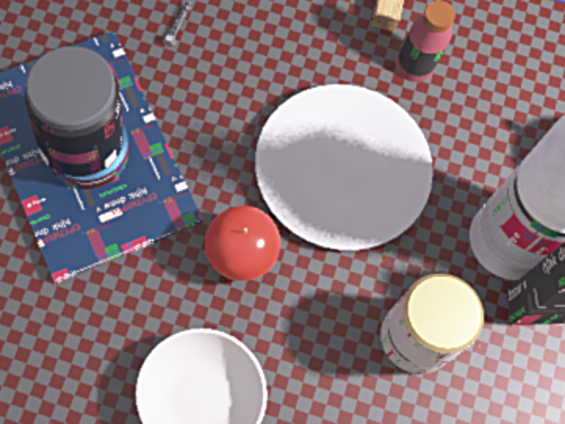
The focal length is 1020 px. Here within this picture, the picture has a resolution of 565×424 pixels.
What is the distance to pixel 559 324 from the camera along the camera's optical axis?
1.072 m

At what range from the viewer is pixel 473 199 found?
43.60 inches

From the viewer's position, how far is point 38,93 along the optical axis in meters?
0.906

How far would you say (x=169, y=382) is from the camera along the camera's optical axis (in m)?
1.002

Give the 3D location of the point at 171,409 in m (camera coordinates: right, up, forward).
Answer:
(-0.108, -0.191, 0.995)

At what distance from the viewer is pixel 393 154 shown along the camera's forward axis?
1.108 m

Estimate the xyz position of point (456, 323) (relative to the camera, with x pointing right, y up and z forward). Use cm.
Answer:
(15.6, -10.0, 94.5)

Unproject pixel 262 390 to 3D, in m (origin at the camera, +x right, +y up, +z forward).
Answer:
(-0.020, -0.170, 0.983)

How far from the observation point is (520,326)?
1.067m

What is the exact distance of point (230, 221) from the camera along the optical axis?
1.000 metres

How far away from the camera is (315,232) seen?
105.9 centimetres

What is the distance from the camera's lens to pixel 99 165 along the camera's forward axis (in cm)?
99.8
